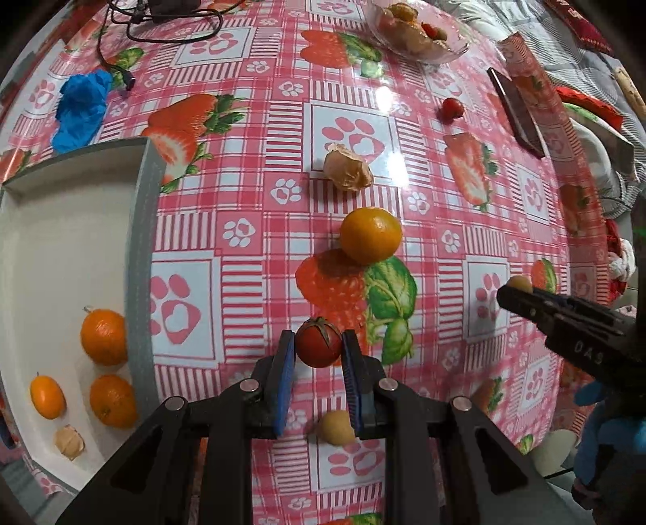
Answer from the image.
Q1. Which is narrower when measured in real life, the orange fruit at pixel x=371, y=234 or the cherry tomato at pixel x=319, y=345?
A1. The cherry tomato.

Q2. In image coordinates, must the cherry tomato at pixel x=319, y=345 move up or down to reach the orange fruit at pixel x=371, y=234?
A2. Up.

